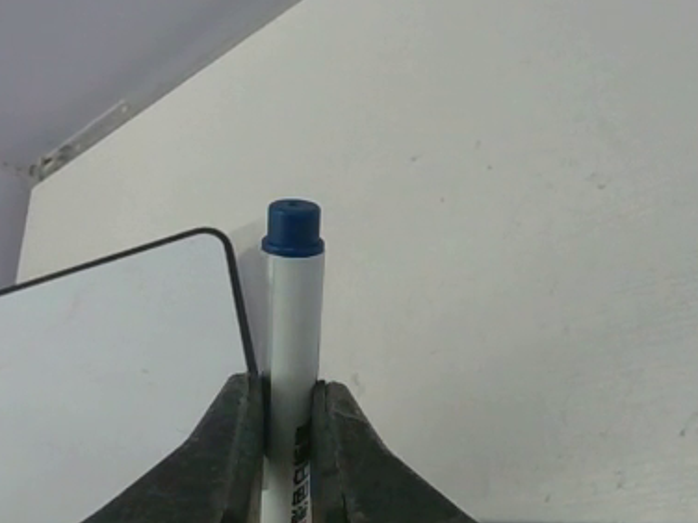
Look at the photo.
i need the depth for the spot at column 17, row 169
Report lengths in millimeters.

The depth is 1006 mm.

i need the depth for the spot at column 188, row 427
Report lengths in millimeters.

The depth is 507 mm.

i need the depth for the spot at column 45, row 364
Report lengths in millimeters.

The depth is 550 mm.

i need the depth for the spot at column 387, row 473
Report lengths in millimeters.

The depth is 95 mm.

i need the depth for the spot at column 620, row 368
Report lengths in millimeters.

The depth is 386 mm.

